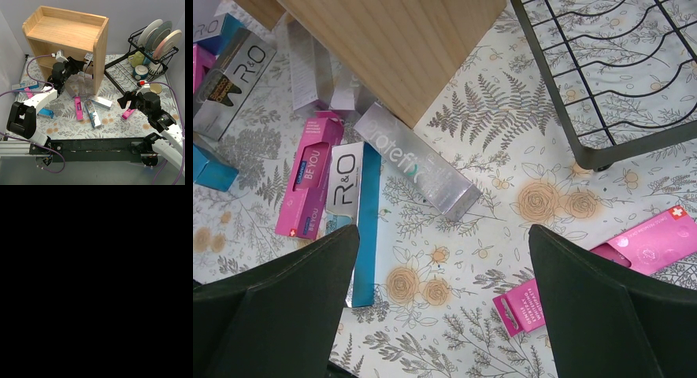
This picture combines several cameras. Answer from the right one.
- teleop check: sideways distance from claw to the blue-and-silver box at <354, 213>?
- Approximately 9.9 cm to the left.
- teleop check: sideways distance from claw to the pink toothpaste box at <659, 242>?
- Approximately 17.0 cm to the right.
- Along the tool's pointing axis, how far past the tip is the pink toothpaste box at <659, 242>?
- Around 4.4 cm forward.
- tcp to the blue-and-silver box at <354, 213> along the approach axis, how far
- 11.9 cm or so.
